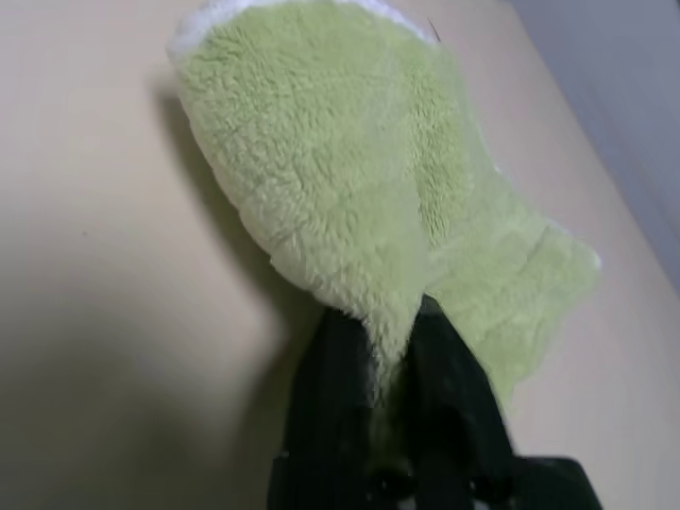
Question: Is the towel at x=360, y=190 or is point x=546, y=175 the farther one from the camera?
Answer: point x=546, y=175

Question: Point x=308, y=158 — depth? Answer in centimeters. Just the number.
Answer: 10.1

Question: Depth reading at point x=584, y=413? Answer in centimeters. Just the number.
Answer: 29.0

